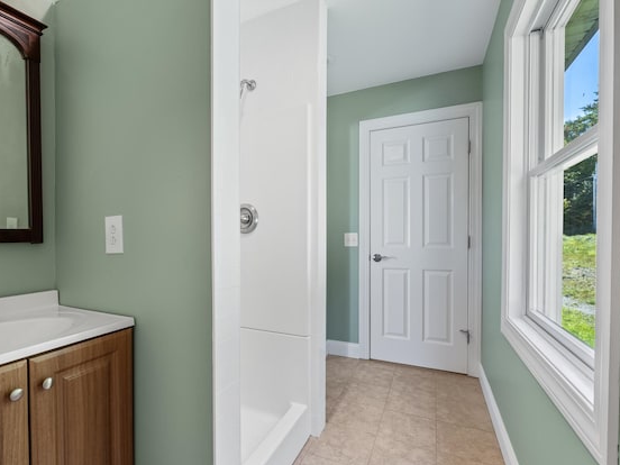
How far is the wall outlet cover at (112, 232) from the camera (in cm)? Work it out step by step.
Endpoints: (113, 215), (114, 254)
Physical span ≈ 13.5 cm
Span in the image = √((114 - 113)² + (254 - 215)²) = 39 px
Focal length ≈ 330 px
Distance from the camera = focal length · physical span / span in the image = 330 · 13.5 / 39 = 114.2 cm
